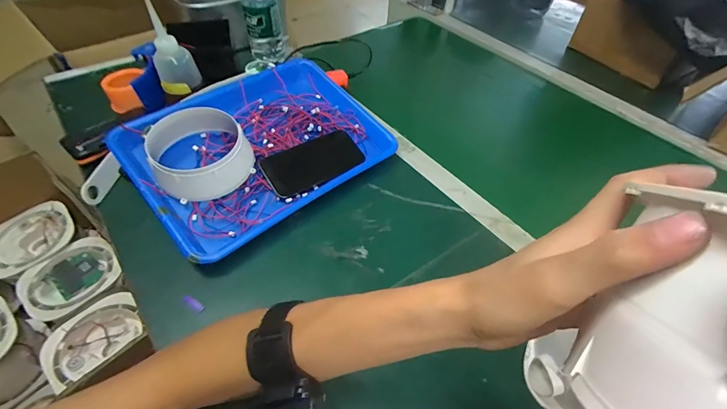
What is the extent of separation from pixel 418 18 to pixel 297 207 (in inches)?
28.89

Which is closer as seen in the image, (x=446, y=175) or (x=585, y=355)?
(x=585, y=355)

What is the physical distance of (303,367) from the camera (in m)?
0.25

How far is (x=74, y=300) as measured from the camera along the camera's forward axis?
57.2cm

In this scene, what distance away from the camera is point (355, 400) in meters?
0.33

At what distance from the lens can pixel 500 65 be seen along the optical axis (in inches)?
36.74

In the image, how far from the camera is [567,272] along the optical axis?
150mm

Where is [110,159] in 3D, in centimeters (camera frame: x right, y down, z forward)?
(-34.3, -6.1, 49.8)

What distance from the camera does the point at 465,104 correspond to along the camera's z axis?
0.99 m

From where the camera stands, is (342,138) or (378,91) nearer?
(342,138)

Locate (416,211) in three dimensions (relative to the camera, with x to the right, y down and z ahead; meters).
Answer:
(0.075, 0.010, 0.498)

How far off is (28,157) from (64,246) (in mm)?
161

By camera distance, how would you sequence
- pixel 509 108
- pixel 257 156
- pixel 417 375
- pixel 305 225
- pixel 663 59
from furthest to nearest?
pixel 509 108, pixel 663 59, pixel 257 156, pixel 305 225, pixel 417 375

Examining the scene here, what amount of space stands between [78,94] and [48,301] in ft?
1.14

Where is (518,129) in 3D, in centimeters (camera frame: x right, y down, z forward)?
(43.1, -20.7, 98.6)

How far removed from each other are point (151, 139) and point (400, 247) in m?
0.35

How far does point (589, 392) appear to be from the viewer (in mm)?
151

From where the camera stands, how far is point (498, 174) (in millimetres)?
1039

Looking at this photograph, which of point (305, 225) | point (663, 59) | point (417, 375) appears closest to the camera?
point (417, 375)

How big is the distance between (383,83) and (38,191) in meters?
0.75

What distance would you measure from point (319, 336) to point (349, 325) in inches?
0.89

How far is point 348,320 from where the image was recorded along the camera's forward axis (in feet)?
0.78

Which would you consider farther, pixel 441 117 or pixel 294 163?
pixel 441 117
